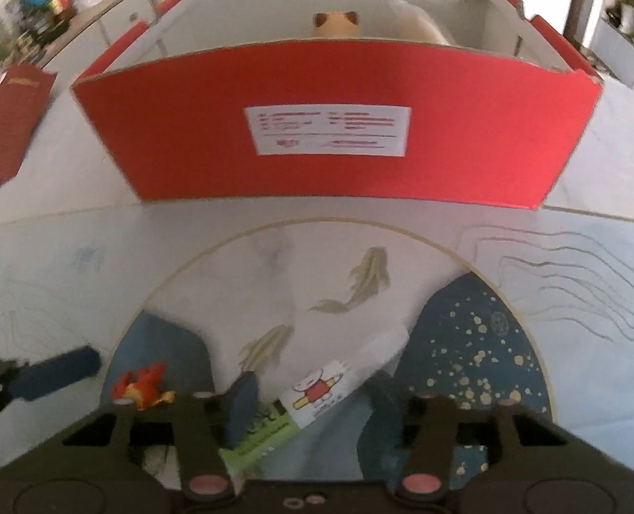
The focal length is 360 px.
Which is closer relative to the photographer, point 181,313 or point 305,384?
point 305,384

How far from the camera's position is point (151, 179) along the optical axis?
0.216m

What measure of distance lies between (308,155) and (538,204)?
15.0cm

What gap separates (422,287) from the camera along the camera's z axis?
7.34 inches

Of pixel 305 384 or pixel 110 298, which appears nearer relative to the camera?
pixel 305 384

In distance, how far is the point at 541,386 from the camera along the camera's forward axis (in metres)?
0.150

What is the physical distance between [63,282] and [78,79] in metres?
0.139

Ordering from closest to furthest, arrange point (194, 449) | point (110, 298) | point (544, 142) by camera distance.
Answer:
point (194, 449) → point (544, 142) → point (110, 298)

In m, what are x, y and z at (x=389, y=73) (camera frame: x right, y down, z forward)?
(0.031, -0.080, 0.140)

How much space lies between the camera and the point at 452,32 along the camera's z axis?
11.11 inches

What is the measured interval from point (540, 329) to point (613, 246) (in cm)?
10.1

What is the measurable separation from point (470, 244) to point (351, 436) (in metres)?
0.126

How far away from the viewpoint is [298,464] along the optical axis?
144 mm

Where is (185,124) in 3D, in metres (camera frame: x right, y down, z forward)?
(-0.069, -0.072, 0.175)

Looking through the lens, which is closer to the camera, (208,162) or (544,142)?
(544,142)

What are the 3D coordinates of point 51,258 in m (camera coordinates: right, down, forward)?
(-0.203, -0.005, 0.224)

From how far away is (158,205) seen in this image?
0.236 meters

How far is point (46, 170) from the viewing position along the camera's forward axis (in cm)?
28.9

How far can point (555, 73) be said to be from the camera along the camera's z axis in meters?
0.119

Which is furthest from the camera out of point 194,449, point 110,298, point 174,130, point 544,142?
point 110,298

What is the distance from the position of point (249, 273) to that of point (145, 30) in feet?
0.639

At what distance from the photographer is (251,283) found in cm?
19.6

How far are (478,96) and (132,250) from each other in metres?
0.219
